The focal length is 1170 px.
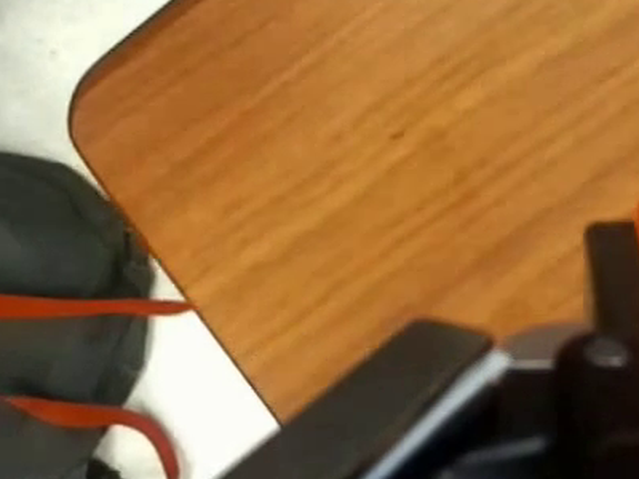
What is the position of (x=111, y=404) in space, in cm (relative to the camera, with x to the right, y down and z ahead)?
(-19.6, 16.0, 122.0)

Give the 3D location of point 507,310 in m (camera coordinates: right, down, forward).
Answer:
(0.046, 0.018, 0.284)

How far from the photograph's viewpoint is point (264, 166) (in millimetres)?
297

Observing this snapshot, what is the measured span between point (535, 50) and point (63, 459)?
1017 millimetres

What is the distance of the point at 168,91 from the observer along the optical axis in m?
0.301

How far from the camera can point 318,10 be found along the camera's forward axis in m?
0.282

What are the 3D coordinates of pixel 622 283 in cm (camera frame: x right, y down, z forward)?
(3.7, 0.6, 14.2)

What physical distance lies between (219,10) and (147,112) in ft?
0.108

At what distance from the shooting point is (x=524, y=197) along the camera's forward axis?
0.275 m

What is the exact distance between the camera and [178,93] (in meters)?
0.300

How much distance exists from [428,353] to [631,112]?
15.4cm

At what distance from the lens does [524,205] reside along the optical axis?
0.275m

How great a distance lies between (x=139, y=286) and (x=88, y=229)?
7.8 centimetres

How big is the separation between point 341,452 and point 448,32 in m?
0.177

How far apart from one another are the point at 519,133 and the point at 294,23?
0.060 metres

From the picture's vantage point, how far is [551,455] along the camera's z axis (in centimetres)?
11.8

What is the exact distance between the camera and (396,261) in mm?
291

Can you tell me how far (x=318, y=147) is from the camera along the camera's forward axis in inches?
11.44
